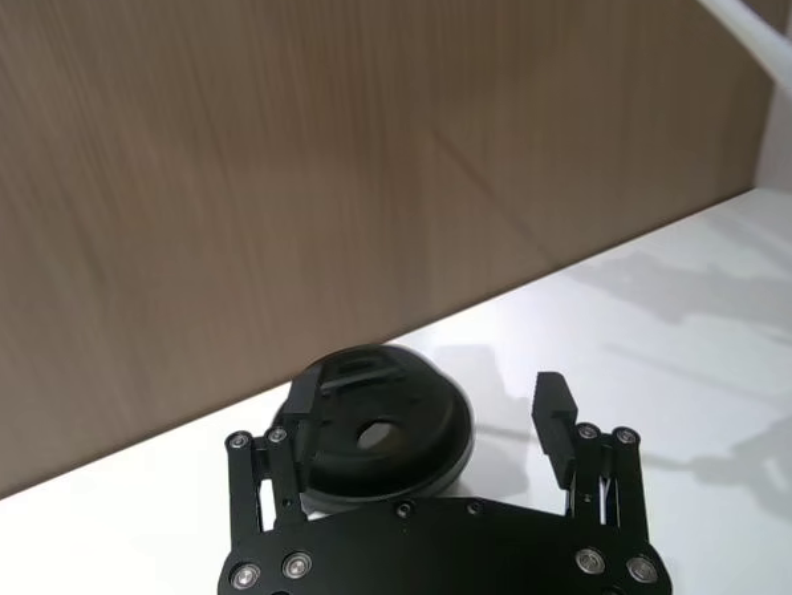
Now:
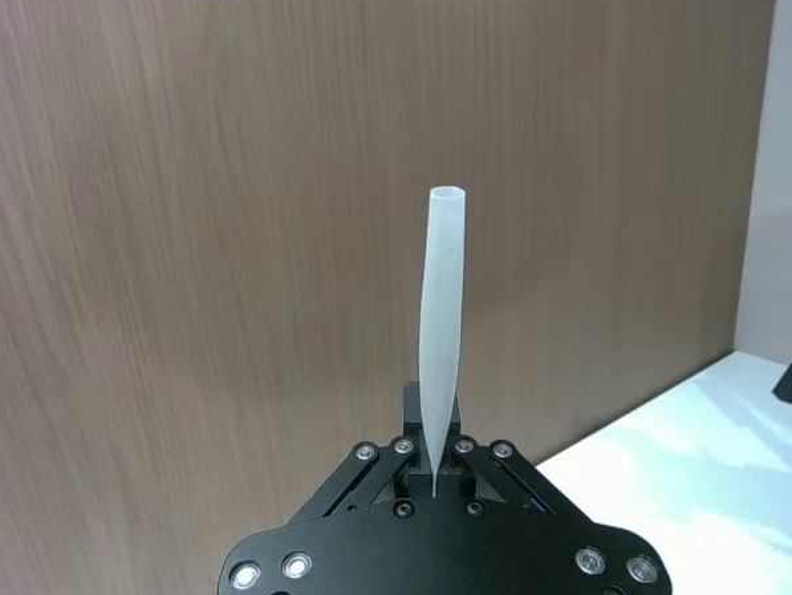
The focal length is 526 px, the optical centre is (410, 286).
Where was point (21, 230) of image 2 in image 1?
out of view
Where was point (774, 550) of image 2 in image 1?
[770, 341]
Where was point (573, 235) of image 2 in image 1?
[574, 13]
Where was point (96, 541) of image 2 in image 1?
[61, 295]
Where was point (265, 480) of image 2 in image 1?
[236, 253]
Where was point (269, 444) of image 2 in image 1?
[237, 213]
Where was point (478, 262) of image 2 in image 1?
[462, 29]
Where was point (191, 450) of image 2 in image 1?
[151, 209]
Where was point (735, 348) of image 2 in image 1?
[756, 185]
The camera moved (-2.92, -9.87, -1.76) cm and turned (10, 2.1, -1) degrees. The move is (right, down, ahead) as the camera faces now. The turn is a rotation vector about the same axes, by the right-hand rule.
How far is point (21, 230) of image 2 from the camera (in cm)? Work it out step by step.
In image 1: out of view, so can't triangulate
Estimated depth ≈ 25.3 cm
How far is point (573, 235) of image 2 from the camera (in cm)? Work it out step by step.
In image 1: (574, 13)
Lens distortion: small
With the camera's turn undone = (574, 13) rotated by (-10, -2.1, 1) degrees = (546, 125)
Disparity in y = 125 − 235 = -110 px
Pixels from centre = 125 − 286 = -161 px
Depth = (focal length × move down − pixels from centre × move ahead) ÷ disparity = (526 × (-9.87) − (-161) × (-1.76)) ÷ (-110) = (-5191.62 − 283.36) ÷ (-110) = -5474.98 ÷ (-110) = 49.8 cm
